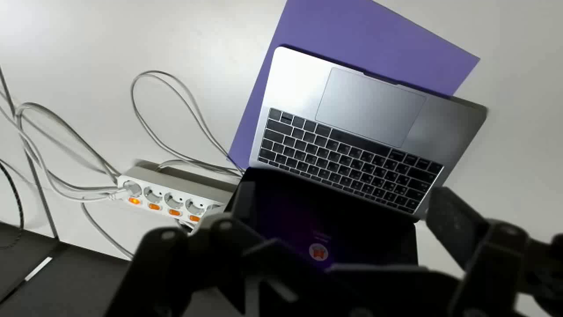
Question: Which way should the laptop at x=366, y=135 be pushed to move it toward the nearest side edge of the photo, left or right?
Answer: right

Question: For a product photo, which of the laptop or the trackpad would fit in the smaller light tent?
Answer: the trackpad

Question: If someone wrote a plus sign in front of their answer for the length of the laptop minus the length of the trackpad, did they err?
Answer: no

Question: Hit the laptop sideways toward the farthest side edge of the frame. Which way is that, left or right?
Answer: left

